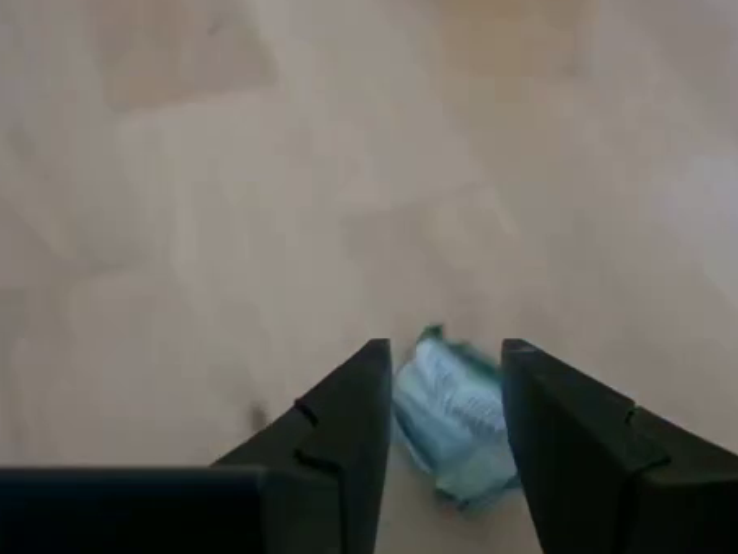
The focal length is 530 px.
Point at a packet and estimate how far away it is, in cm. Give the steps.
Pixel: (449, 414)
Edge pixels: (435, 327), (466, 508)
Apparent size = √((466 - 435)² + (508 - 327)²) = 184 px
Real size ≈ 4.0 cm
Depth = focal length × real size / apparent size = 530 × 4.0 / 184 = 11.5 cm
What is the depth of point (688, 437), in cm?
6.6
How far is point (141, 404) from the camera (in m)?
0.11
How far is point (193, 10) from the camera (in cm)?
16.0
